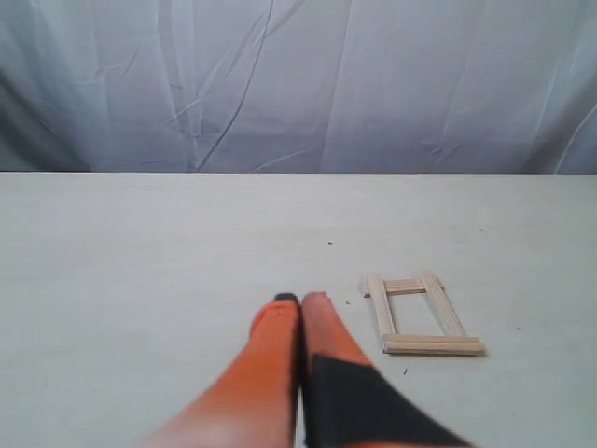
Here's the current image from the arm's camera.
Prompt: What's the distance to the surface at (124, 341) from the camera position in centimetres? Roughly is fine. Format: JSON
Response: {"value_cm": 45}

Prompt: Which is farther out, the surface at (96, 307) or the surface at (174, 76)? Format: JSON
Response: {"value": "surface at (174, 76)"}

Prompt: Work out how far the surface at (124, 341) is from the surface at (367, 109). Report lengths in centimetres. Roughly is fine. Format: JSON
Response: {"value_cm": 61}

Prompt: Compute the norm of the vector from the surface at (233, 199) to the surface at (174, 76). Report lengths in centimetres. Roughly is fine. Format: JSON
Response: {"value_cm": 26}

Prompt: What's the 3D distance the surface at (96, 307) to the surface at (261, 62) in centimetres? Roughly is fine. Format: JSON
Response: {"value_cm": 50}

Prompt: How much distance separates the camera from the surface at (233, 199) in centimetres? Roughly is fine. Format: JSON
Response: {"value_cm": 69}

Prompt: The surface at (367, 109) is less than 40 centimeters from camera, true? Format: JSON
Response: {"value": false}

